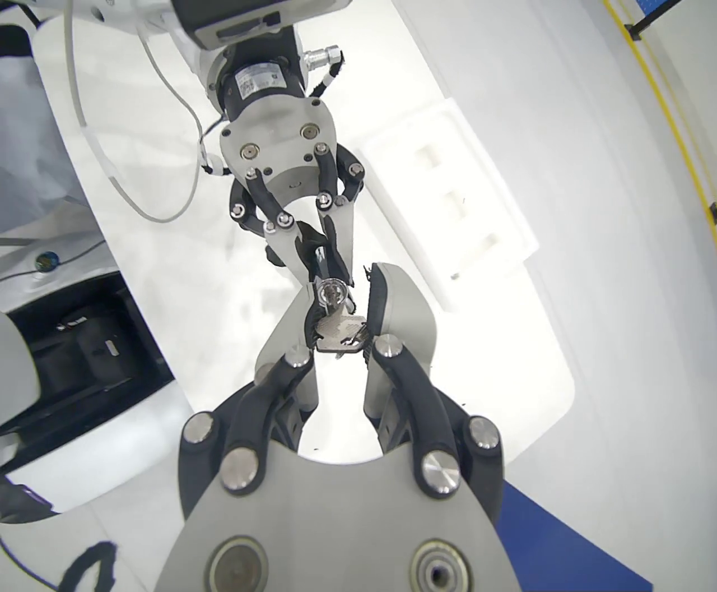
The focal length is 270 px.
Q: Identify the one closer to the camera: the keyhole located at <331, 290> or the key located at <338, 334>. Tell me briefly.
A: The key is nearer the lens.
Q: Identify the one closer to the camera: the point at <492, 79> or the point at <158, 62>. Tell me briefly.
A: The point at <158, 62> is nearer the lens.
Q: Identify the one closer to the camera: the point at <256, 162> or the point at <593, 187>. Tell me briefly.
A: The point at <256, 162> is nearer the lens.
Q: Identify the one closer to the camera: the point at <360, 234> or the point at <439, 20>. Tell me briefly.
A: The point at <360, 234> is nearer the lens.
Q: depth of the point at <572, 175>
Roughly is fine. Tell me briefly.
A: It's roughly 52 in from the lens.
